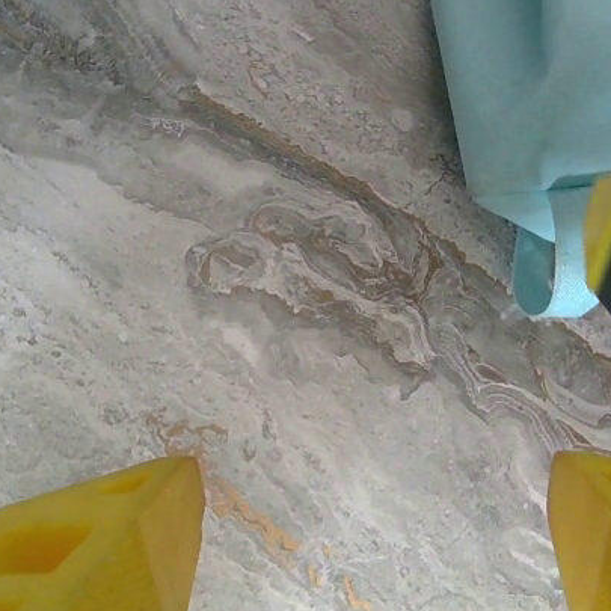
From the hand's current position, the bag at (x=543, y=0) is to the right.
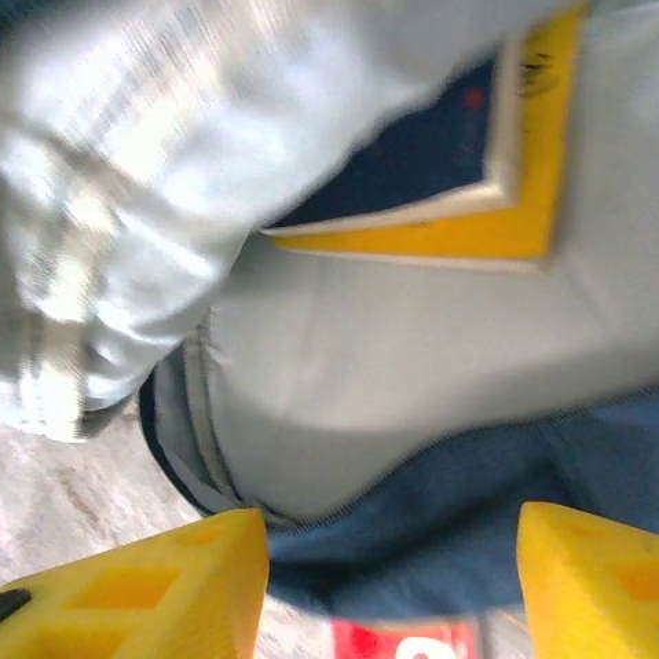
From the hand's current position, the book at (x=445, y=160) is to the right.
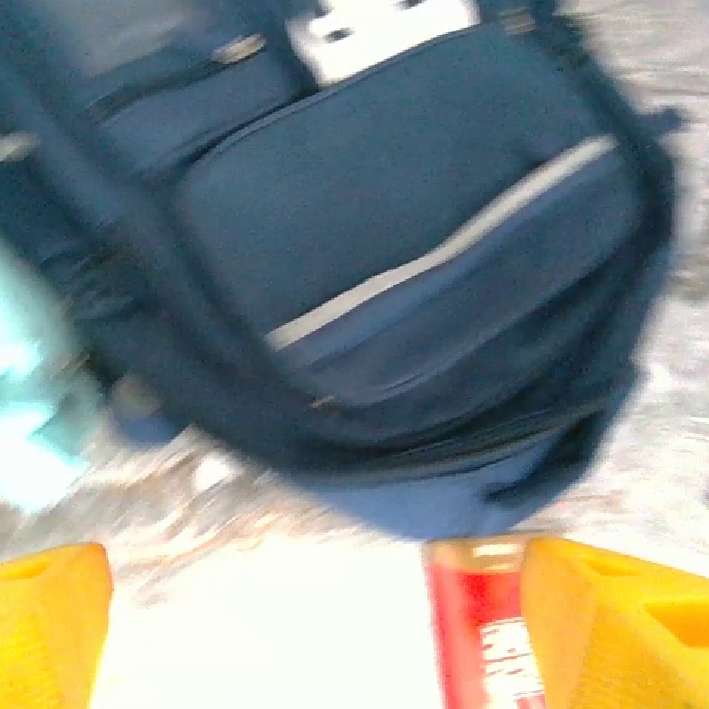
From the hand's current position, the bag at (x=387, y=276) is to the right.
